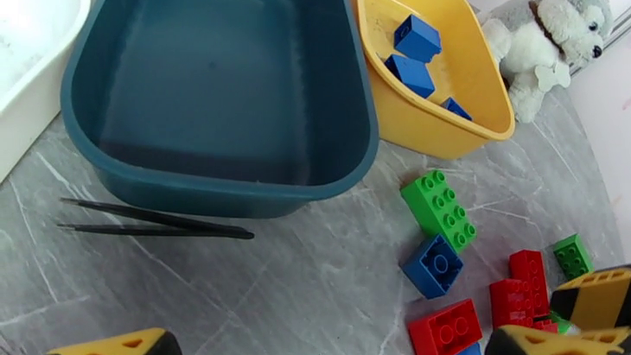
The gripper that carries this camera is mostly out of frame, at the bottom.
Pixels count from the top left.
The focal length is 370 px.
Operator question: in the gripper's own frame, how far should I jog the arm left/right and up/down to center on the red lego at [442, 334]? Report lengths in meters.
To center the red lego at [442, 334] on the tool axis, the gripper moves 0.069 m right and 0.111 m down.
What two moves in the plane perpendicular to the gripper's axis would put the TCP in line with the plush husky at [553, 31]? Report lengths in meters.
Move 0.253 m right and 0.075 m up.
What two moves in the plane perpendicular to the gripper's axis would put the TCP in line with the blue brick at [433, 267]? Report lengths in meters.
Move the gripper 0.063 m right and 0.079 m down.
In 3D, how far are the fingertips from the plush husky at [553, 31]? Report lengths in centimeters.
roughly 41.5 cm
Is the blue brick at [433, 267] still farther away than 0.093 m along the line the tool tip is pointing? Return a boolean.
true
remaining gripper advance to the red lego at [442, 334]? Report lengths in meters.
I'd say 0.086 m.
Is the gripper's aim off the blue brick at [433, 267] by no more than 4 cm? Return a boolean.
false
